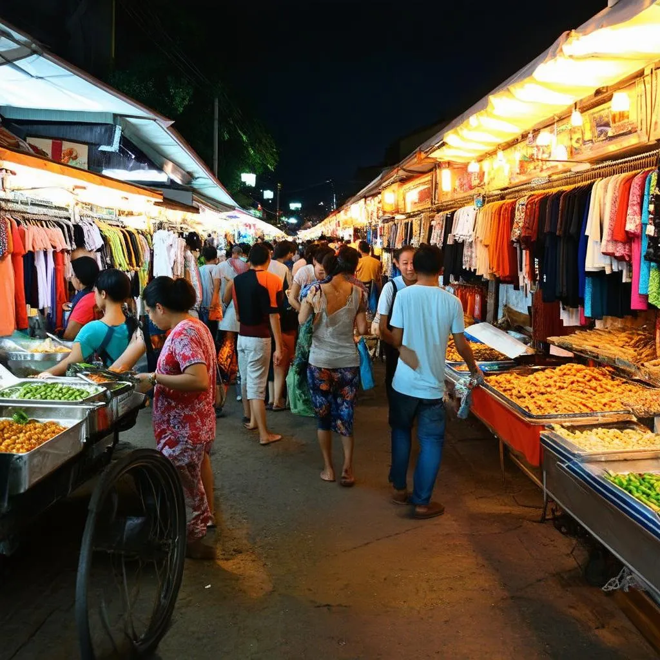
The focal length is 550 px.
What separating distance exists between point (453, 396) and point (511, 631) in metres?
3.24

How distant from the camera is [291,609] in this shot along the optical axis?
3.50 metres

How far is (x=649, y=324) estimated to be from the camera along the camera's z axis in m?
5.20

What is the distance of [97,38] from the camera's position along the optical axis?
680 inches

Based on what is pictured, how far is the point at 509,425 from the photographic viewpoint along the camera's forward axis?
4934 millimetres

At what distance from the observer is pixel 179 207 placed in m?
12.1

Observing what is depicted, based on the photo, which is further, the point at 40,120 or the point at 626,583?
the point at 40,120

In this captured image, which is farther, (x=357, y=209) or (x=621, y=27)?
(x=357, y=209)

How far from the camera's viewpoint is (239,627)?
10.9ft

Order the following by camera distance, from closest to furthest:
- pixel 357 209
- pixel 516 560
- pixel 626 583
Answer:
1. pixel 626 583
2. pixel 516 560
3. pixel 357 209

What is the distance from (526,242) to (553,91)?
1584 mm

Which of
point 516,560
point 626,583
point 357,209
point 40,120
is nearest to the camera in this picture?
point 626,583

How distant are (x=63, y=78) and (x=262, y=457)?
596cm

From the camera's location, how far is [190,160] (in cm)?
1497

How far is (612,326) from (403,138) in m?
42.2

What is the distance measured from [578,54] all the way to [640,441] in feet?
9.32

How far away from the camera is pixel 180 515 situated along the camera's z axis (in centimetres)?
348

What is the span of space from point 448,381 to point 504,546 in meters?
2.48

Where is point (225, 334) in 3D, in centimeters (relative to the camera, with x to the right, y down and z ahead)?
(-159, 7, 840)

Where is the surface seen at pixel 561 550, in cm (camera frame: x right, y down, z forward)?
(177, 169, 425)

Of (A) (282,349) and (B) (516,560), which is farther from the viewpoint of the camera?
(A) (282,349)

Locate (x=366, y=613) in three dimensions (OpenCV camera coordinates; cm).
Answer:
(23, 177, 346)

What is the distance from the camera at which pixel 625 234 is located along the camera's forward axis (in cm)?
438
